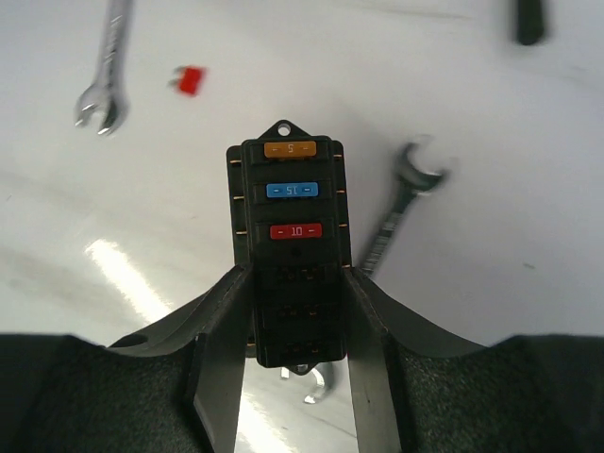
> Pixel (121,427) or pixel (392,224): which one is farther away from the camera?
pixel (392,224)
> how far away is pixel (0,340) from the camera in this shot
Give it in inches.
1.3
> what depth is pixel (343,395) at
Give it in inches.
8.6
> Find the distance between pixel (581,113) and the camera. Give it in inches.
8.7
> I want to know how far pixel (121,427) is from pixel (394,68). Give it in inches.
9.5
> So how far is pixel (0,340) from pixel (30,151)? Give it in inches.
10.9
> I'd like the distance from the camera to pixel (30,151). Give it in inches.
9.9
> From the camera, how far is pixel (394,68)? Give it in inches.
9.2
